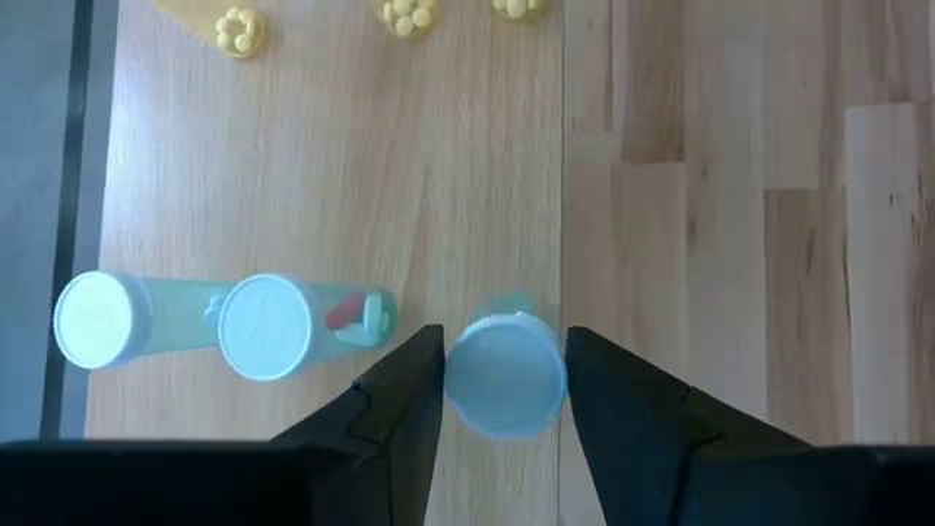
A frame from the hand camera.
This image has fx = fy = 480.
what is distance of the white cap near [102, 319] to the camera
Answer: 12.6 cm.
Looking at the image, is the white cap near [102, 319] situated on the gripper's left or right?
Answer: Left.
